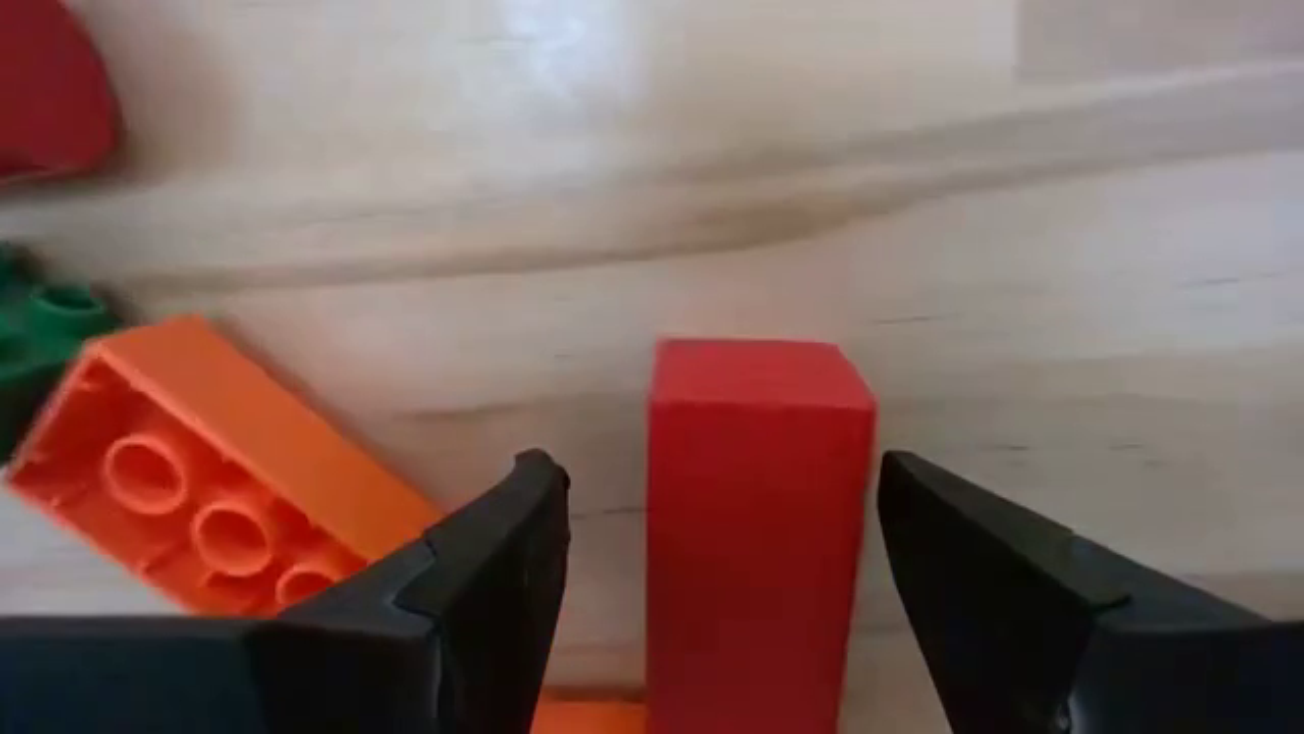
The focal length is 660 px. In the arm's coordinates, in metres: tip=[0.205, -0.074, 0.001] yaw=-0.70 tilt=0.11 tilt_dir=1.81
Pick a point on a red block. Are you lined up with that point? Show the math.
Red block: at (758, 510)
Where the gripper would land: (725, 486)
Gap right in the picture ≈ 0.004 m
Gap up in the picture ≈ 0.006 m, after correcting for the viewing angle (in raw pixels, the point is below the landing spot)
Picture right, in the arm's axes = (cos(yaw), sin(yaw)) = (cos(-0.70), sin(-0.70)) = (0.765, -0.644)
Picture up, in the arm's axes = (-sin(yaw), cos(yaw)) = (0.644, 0.765)
Move = gap right · picture right + gap up · picture up = 0.004 · (0.765, -0.644) + 0.006 · (0.644, 0.765) = (0.007, 0.002) m
Goal = tip + move = (0.205, -0.074) + (0.007, 0.002) = (0.212, -0.072) m
Distance to move = √(0.007² + 0.002²) = 0.007 m
Lined up (within 0.02 m)? 0.007 < 0.02, so yes
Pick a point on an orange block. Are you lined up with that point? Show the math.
Orange block: at (204, 480)
Where the gripper would land: (725, 486)
Gap right in the picture ≈ -0.081 m
Gap up in the picture ≈ 0.003 m
Picture right, in the arm's axes = (cos(yaw), sin(yaw)) = (cos(-0.70), sin(-0.70)) = (0.765, -0.644)
Picture up, in the arm's axes = (-sin(yaw), cos(yaw)) = (0.644, 0.765)
Move = gap right · picture right + gap up · picture up = -0.081 · (0.765, -0.644) + 0.003 · (0.644, 0.765) = (-0.060, 0.054) m
Goal = tip + move = (0.205, -0.074) + (-0.060, 0.054) = (0.145, -0.020) m
Distance to move = √((-0.060)² + 0.054²) = 0.081 m
Lined up (within 0.02 m)? 0.081 ≥ 0.02, so no
